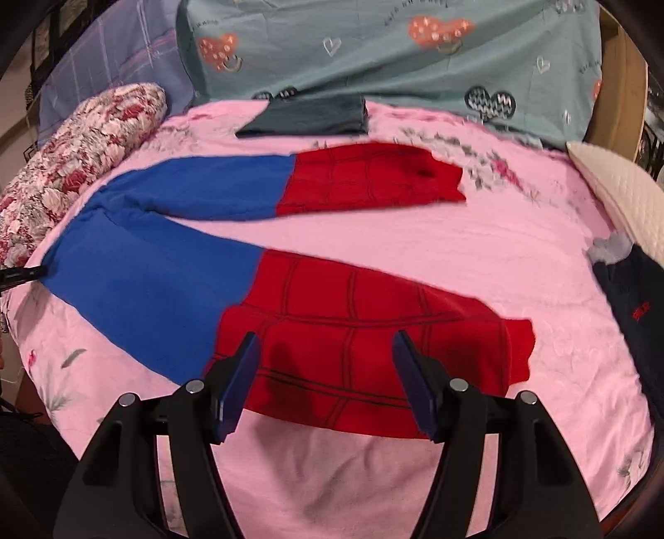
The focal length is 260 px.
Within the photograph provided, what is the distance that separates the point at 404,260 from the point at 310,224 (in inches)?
3.93

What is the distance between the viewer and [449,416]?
6.2 cm

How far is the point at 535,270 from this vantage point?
21.2 cm

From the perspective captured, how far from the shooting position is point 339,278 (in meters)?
0.188

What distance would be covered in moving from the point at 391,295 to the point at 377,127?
392 mm

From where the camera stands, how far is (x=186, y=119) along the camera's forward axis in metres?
0.567

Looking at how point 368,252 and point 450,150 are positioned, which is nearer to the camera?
point 368,252

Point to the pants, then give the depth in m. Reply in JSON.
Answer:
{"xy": [174, 273], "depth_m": 0.187}

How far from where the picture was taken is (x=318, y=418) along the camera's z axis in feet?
0.411

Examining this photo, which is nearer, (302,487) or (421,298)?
(302,487)

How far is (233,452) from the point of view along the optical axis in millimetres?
111

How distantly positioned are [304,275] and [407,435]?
0.133m

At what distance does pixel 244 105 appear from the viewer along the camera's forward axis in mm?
543

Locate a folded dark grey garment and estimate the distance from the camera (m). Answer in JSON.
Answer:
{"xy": [307, 116], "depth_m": 0.437}

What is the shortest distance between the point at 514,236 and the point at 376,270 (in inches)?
7.79

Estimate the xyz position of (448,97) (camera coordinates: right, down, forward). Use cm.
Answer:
(29.7, -43.3, 47.6)

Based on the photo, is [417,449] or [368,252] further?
[368,252]

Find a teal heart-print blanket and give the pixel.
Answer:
[394,49]

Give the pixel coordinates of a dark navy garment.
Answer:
(631, 299)

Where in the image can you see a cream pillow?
(613,186)

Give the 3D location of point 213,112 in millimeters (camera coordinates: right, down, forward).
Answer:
(-319, -440, 555)

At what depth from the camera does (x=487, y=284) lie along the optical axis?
0.655 ft
